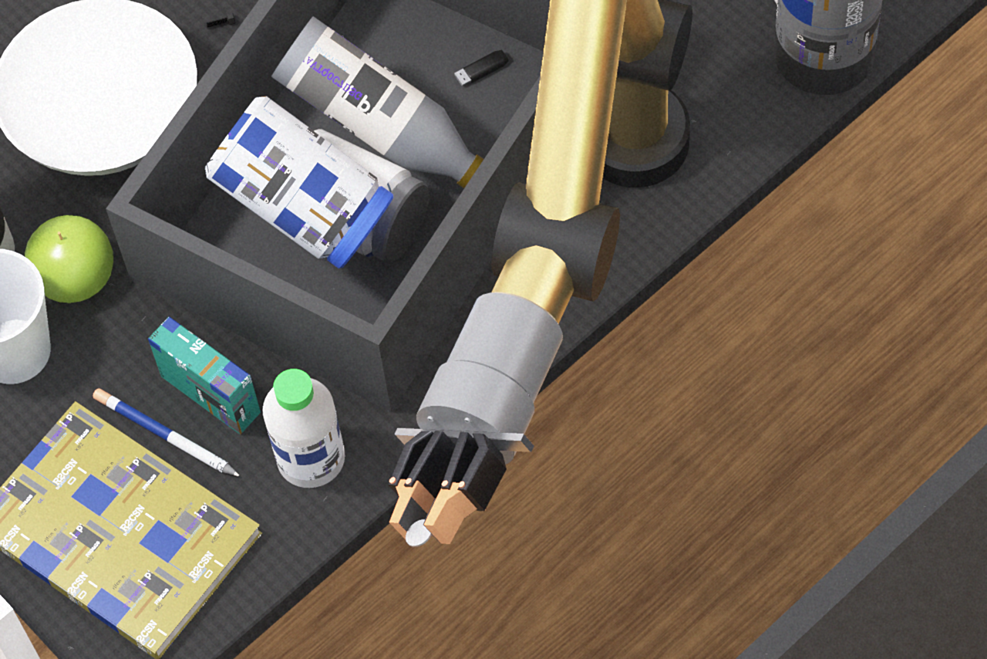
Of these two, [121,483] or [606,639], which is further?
[606,639]

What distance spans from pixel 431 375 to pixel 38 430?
0.328 metres

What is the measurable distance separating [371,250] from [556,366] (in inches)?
7.18

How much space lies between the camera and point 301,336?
220.0 centimetres

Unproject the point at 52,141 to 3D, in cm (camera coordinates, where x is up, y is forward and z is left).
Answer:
(16.4, 236.4, 38.5)

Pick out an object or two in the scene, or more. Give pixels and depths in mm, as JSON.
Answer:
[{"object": "bottle", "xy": [304, 430], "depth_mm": 2123}, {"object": "plug", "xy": [482, 67], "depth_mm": 2373}]

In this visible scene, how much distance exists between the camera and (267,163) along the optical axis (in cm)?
215.0

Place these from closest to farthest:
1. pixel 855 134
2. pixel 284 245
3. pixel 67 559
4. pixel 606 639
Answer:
pixel 67 559, pixel 284 245, pixel 606 639, pixel 855 134

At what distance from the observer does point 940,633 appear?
7.121ft

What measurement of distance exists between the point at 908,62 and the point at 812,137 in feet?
0.394

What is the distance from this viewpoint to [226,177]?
2.162 metres

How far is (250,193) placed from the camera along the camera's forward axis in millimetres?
2163

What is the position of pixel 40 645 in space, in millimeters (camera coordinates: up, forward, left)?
(-340, 2915, 487)

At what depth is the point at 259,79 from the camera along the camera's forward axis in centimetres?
232.8

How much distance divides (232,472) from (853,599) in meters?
0.574

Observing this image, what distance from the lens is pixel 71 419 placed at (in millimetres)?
2227

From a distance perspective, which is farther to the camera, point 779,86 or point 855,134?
point 855,134

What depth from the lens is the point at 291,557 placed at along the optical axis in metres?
2.178
